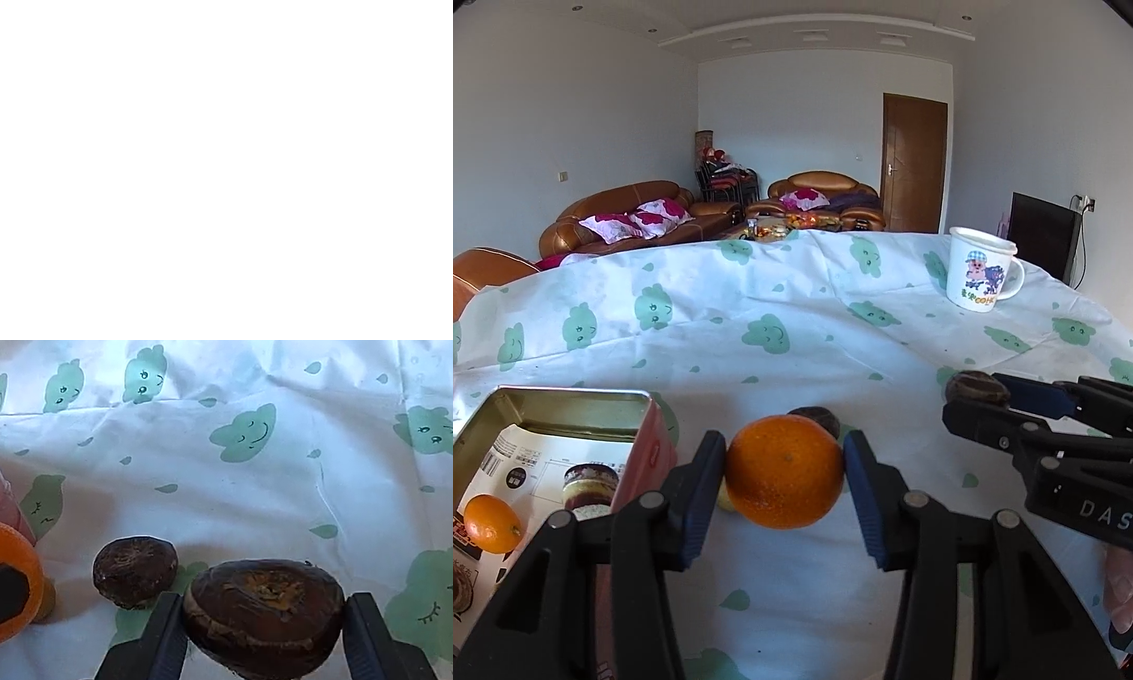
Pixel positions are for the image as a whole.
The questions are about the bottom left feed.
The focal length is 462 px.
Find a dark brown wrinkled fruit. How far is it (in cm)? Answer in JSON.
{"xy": [263, 615], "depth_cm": 10.6}
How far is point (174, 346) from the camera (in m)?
0.40
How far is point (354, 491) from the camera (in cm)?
23.9
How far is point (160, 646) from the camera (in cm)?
9.5
